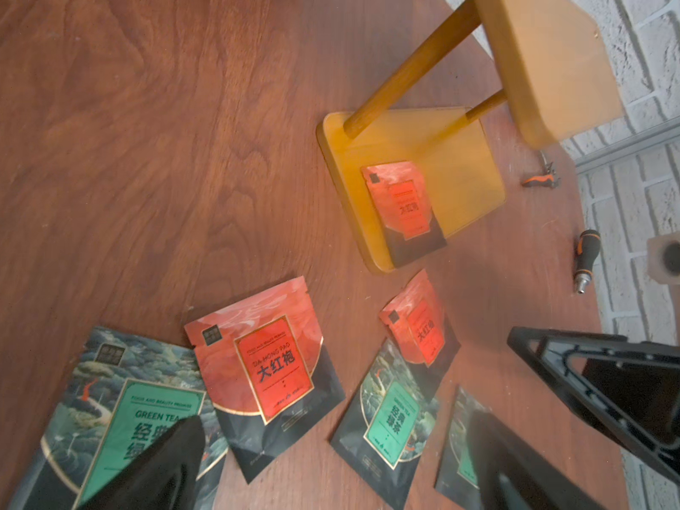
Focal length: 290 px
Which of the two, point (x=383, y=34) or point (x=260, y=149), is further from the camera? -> Point (x=383, y=34).
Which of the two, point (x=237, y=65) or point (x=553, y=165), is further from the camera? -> Point (x=553, y=165).
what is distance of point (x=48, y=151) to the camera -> Around 14.3 cm.
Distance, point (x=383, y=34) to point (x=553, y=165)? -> Around 45.8 cm.
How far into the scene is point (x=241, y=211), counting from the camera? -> Around 19.4 cm.
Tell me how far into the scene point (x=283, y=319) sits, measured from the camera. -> Around 19.2 cm.
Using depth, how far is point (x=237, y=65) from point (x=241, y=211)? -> Around 10.8 cm.
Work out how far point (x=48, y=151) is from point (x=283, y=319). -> Around 14.9 cm.
